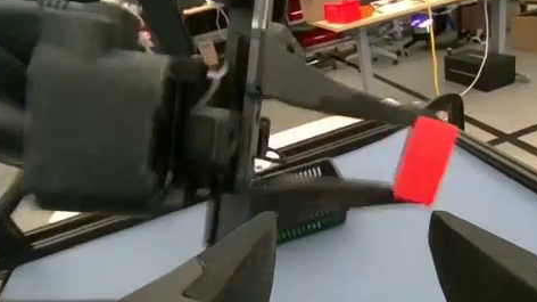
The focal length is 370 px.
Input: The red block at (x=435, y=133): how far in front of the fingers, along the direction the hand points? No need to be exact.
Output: The red block at (x=435, y=133): 0.04 metres.
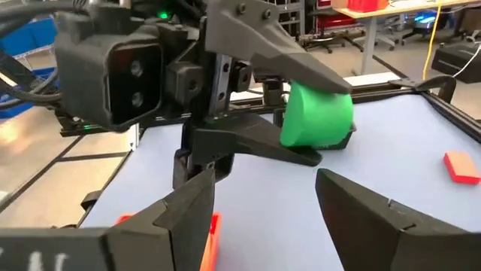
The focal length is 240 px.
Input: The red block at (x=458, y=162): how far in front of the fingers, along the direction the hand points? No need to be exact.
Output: The red block at (x=458, y=162): 0.25 metres.
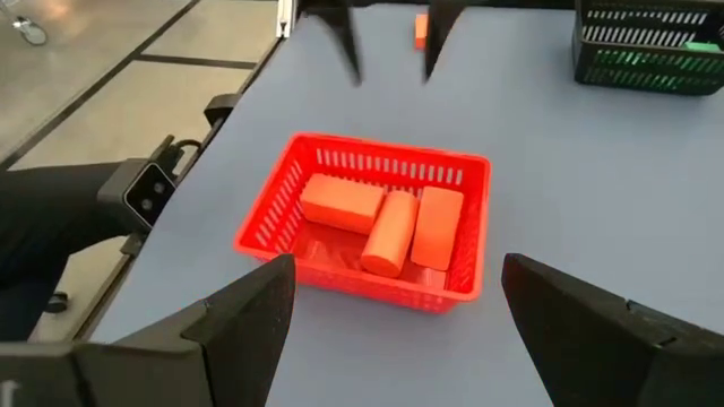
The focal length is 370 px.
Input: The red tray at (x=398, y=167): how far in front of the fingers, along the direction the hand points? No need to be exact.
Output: The red tray at (x=398, y=167): 0.17 metres.
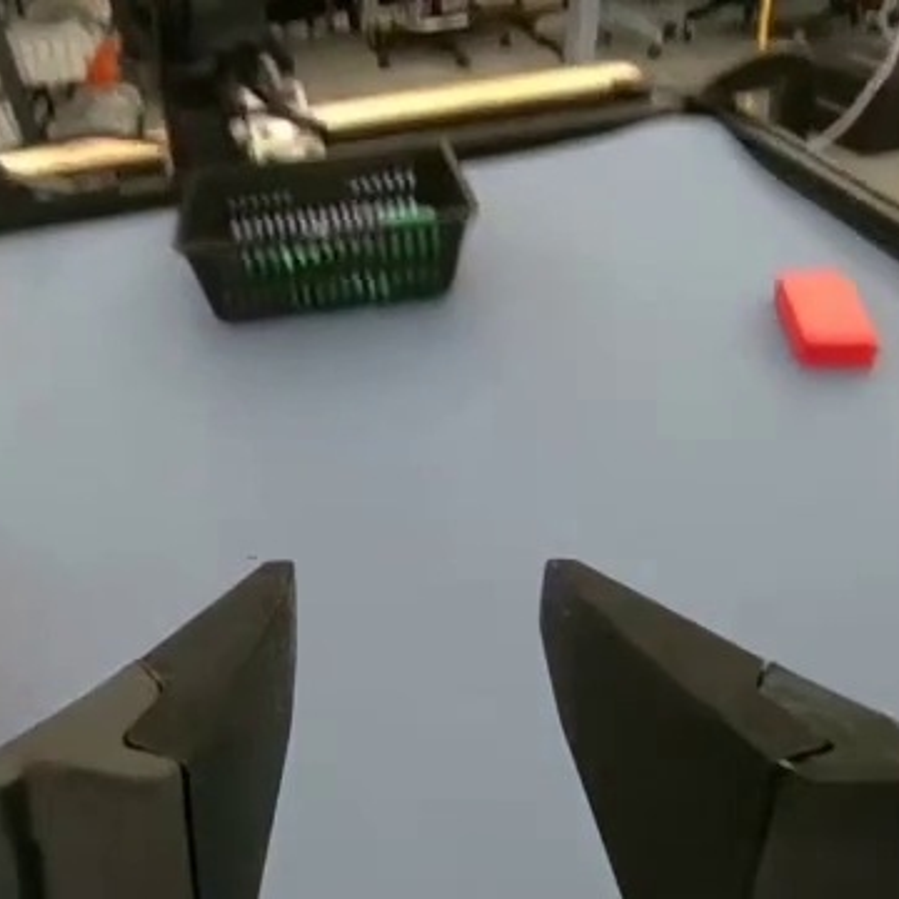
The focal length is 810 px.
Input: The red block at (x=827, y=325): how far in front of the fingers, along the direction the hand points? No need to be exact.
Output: The red block at (x=827, y=325): 0.25 metres.
